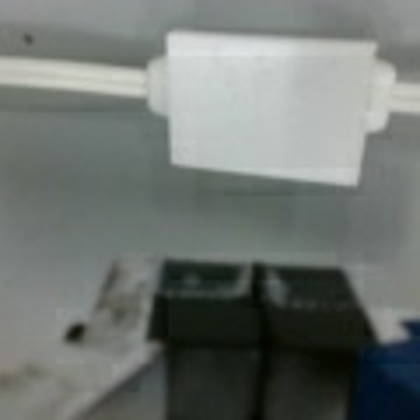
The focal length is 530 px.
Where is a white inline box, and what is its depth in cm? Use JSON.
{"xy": [264, 110], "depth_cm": 11.5}
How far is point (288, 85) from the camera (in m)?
0.113
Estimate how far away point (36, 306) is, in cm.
17.4
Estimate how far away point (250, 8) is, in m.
0.129
